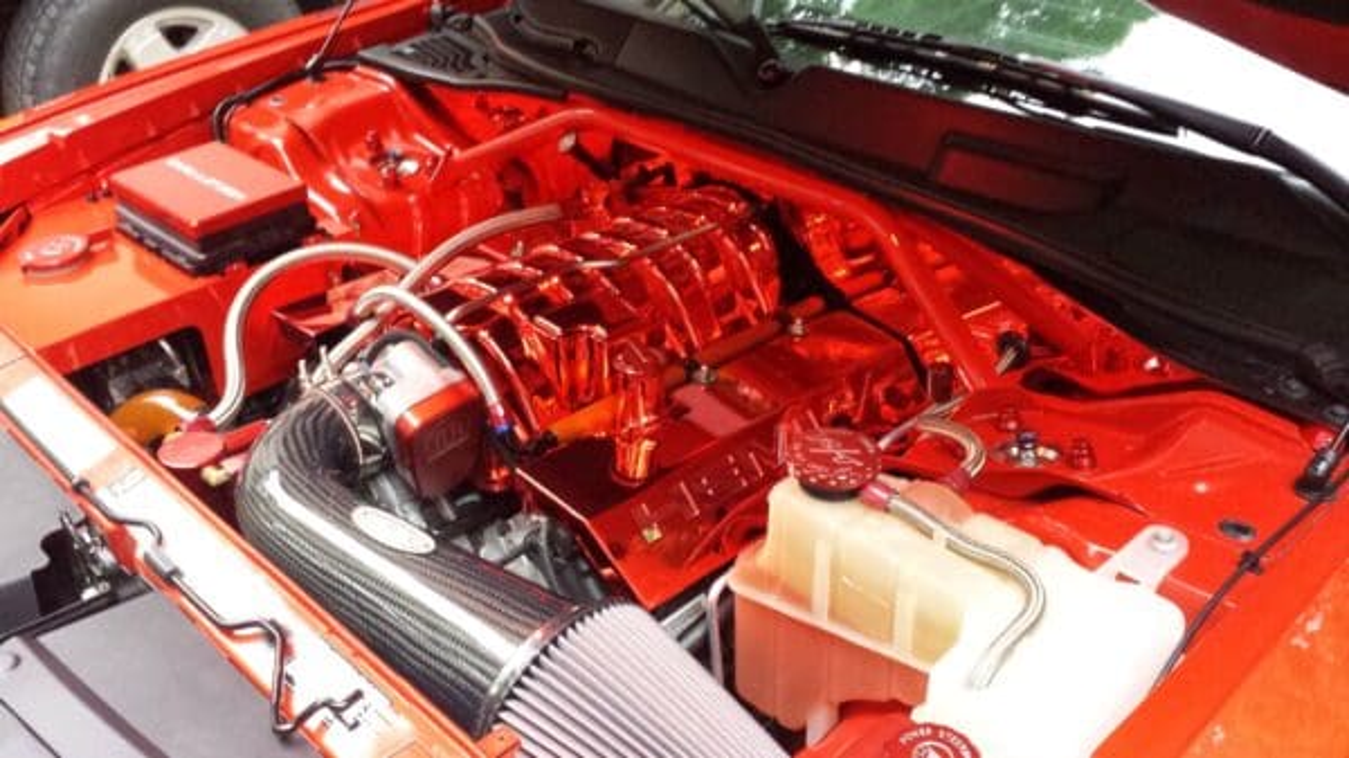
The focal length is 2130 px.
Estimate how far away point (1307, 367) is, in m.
2.100
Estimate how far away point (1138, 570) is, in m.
2.065
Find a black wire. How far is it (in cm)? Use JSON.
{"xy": [1244, 570], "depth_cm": 202.8}
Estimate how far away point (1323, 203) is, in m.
2.136
